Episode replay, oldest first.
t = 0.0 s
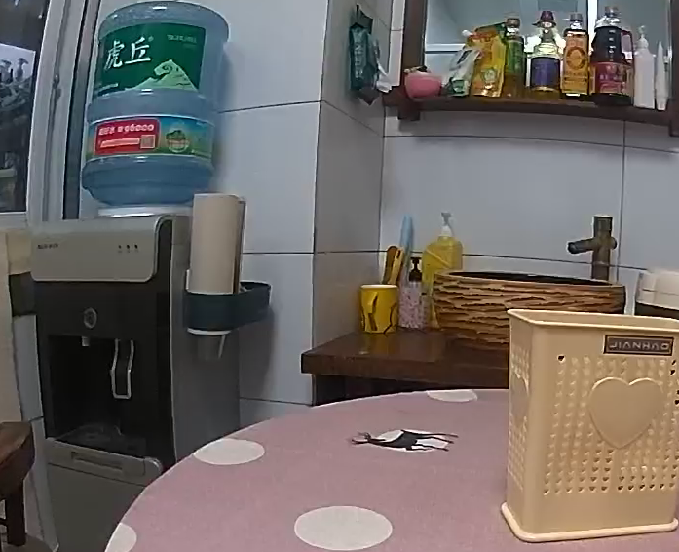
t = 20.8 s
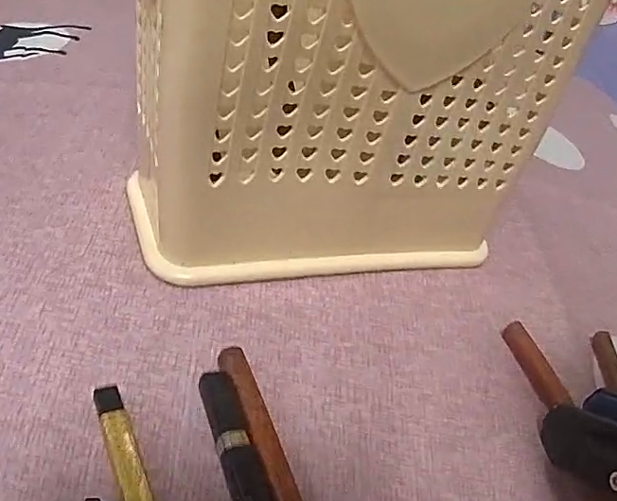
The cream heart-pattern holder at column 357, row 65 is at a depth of 0.5 feet.
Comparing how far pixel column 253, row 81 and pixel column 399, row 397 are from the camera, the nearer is pixel column 253, row 81.
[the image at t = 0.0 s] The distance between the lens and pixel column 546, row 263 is 4.5 feet.
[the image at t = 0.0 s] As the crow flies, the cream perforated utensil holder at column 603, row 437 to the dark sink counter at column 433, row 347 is 2.5 feet.
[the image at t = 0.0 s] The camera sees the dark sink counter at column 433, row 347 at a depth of 3.7 feet.
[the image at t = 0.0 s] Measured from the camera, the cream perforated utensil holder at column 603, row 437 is 1.2 feet away.
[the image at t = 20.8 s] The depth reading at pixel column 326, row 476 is 0.5 feet.
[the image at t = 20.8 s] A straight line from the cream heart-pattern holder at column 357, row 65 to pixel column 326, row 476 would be 0.3 feet long.
